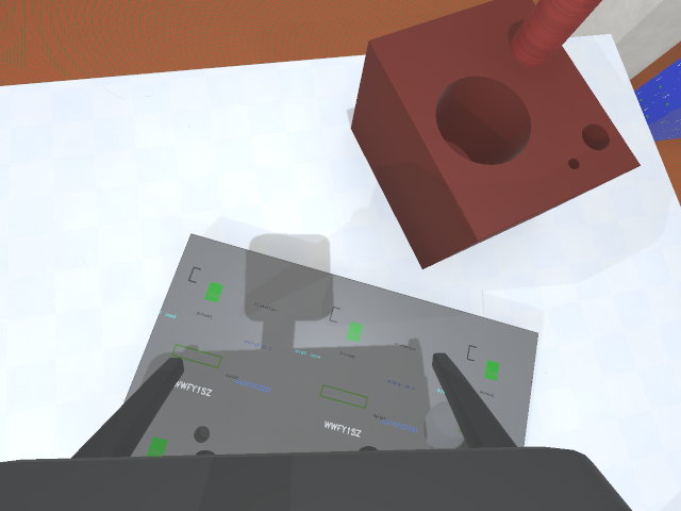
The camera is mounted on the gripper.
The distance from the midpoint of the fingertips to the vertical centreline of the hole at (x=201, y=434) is 2.2 inches.
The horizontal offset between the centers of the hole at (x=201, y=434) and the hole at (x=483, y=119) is 6.8 inches.
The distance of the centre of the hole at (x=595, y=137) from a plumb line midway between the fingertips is 5.8 inches.
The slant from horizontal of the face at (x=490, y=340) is 0°.
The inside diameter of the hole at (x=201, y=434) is 0.3 inches.
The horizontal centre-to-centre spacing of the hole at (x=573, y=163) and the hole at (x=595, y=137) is 0.7 inches.
